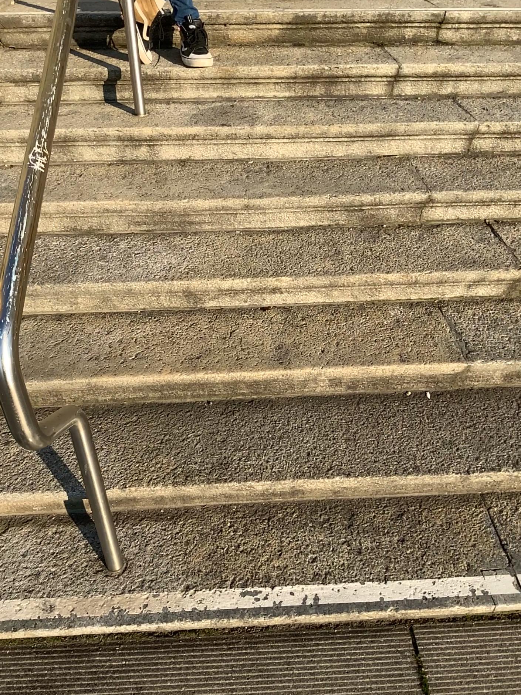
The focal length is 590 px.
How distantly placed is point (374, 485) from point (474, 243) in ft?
3.22

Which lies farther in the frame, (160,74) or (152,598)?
(160,74)

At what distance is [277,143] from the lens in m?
2.22

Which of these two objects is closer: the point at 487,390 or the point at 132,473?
the point at 132,473

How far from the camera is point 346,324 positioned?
76.3 inches

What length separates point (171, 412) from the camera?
1.81 metres

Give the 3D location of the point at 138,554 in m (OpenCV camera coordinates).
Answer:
(-0.32, 0.55, 1.57)

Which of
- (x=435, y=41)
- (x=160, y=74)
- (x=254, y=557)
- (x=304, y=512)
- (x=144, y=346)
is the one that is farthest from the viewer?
(x=435, y=41)

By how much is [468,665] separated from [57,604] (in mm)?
1024

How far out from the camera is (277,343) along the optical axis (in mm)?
1853

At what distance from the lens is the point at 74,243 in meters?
2.04

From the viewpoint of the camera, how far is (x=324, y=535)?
63.8 inches

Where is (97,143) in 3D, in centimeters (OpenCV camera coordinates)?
(-63, -79, 226)

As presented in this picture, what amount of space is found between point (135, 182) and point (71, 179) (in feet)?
0.76

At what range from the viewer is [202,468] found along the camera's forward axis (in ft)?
5.34

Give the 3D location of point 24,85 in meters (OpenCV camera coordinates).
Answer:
(-0.97, -1.08, 2.40)

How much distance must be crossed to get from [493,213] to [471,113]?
51 centimetres

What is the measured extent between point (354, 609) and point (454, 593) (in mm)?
252

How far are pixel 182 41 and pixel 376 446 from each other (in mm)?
1799

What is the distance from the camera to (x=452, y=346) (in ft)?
6.08

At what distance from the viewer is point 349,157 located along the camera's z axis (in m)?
2.26

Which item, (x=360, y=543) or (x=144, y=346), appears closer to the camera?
(x=360, y=543)

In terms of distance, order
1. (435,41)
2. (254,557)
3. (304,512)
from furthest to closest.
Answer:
1. (435,41)
2. (304,512)
3. (254,557)
